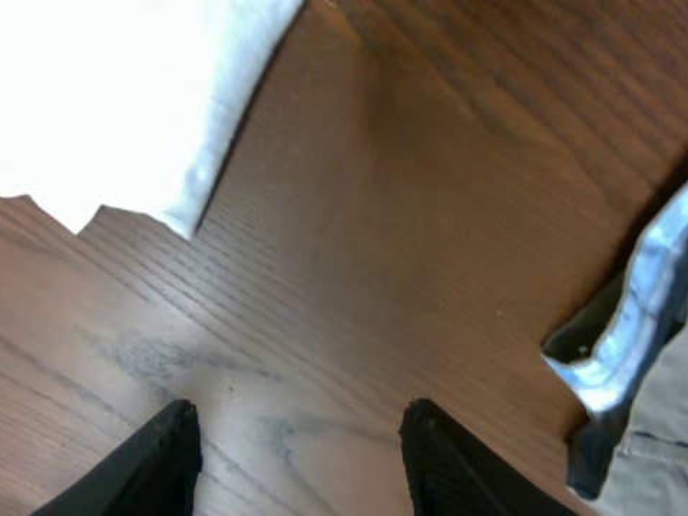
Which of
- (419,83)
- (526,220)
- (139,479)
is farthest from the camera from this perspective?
(526,220)

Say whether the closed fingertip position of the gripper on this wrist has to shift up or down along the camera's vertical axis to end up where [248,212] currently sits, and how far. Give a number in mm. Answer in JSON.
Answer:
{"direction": "up", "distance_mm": 59}

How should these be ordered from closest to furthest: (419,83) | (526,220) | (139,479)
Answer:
(139,479) < (419,83) < (526,220)

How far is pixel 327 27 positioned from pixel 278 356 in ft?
0.602

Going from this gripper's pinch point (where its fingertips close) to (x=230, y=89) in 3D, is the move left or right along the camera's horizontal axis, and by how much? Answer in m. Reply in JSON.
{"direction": "left", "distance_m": 0.046}

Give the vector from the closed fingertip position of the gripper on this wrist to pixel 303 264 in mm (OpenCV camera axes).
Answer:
(-14, -30, 171)

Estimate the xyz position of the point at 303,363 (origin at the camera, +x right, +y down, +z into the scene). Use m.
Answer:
(-0.025, 0.063, 0.278)

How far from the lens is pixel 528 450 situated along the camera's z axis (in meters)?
0.305

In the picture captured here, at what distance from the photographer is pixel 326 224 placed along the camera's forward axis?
26.1cm

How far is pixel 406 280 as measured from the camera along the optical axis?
27.3 cm

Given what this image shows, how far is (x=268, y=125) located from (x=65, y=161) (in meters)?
0.106

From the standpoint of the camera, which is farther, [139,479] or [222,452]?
[222,452]

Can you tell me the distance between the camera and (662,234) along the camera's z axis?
10.58 inches

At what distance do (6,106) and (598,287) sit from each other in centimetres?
33.1

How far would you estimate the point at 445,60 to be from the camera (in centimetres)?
24.8

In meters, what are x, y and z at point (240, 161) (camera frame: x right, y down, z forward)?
(-0.057, -0.053, 0.249)

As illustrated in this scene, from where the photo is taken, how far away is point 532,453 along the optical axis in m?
0.306

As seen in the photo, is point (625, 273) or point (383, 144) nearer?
point (383, 144)

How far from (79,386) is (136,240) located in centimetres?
10.0

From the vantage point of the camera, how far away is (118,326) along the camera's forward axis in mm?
263

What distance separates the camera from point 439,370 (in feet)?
0.943

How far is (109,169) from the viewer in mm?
228

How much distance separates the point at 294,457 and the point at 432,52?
25.0 centimetres

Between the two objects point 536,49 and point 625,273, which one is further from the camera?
point 625,273

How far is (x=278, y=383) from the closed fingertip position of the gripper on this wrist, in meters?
0.193

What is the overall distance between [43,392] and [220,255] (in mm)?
141

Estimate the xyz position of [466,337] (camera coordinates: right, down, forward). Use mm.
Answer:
(72, 47, 284)
